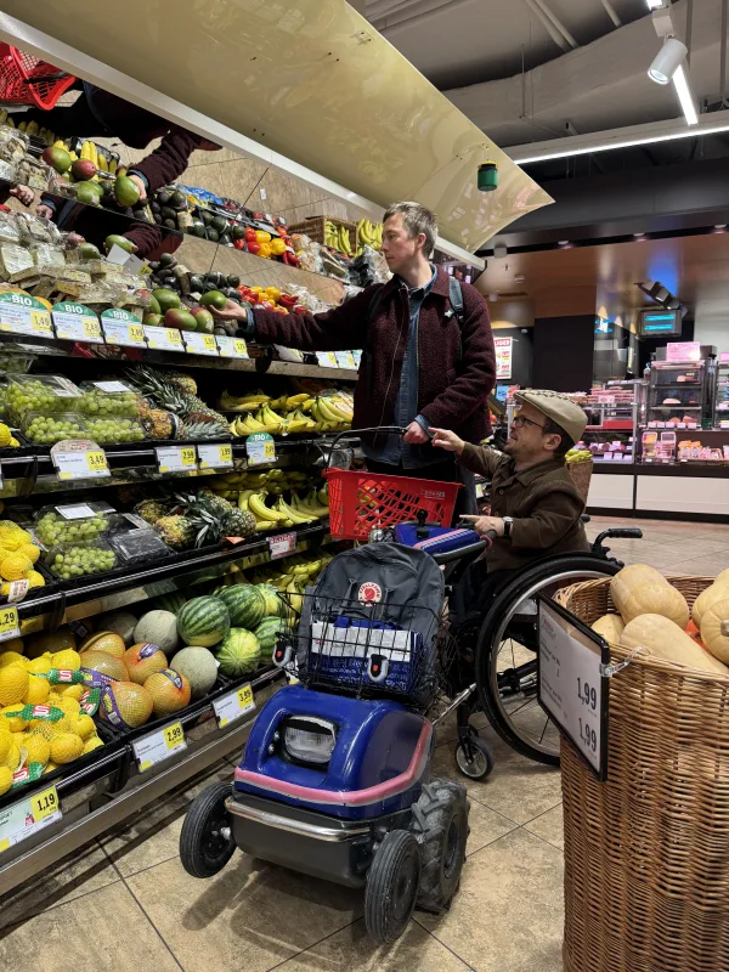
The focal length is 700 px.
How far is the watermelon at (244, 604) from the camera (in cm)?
280.1
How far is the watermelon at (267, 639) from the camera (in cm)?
276.8
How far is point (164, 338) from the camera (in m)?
2.559
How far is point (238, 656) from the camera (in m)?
2.625
